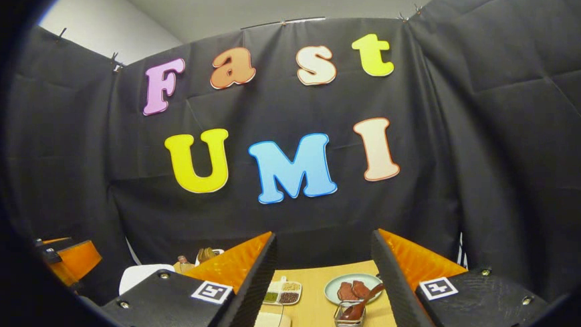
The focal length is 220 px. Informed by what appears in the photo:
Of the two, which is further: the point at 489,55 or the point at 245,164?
the point at 245,164

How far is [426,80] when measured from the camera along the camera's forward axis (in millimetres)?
875

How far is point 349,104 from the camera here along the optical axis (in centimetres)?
94.1

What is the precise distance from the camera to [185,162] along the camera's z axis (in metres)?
0.920

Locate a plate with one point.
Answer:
[333, 288]

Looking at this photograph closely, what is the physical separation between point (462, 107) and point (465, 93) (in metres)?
0.077

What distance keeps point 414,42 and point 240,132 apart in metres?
1.111

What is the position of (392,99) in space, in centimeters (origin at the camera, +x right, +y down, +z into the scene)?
(49.3, -35.4, 92.4)

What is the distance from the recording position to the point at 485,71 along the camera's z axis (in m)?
0.483

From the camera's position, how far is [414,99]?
2.977 ft

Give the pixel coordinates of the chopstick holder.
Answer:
[350, 315]

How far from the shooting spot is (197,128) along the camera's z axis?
92.5 cm

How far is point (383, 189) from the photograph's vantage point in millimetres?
913

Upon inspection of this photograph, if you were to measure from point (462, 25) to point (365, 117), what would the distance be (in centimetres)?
70.3

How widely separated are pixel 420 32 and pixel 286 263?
61.38 inches

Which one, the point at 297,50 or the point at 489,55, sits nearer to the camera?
the point at 489,55

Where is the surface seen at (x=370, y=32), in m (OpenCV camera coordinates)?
(0.428, -0.846, 0.949)

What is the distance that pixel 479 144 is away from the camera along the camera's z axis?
0.618m
